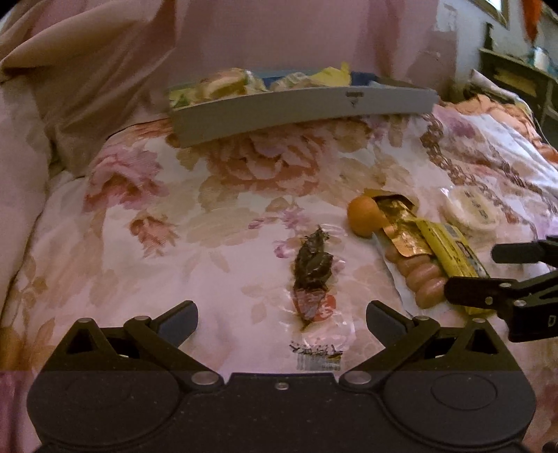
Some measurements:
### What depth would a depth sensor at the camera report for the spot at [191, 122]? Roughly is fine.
Maybe 19 centimeters.

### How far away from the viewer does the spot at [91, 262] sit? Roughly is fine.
Estimated at 19 centimeters.

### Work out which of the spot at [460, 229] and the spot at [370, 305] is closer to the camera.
The spot at [370, 305] sits closer.

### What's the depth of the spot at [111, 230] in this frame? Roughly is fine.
It's roughly 20 centimeters from the lens.

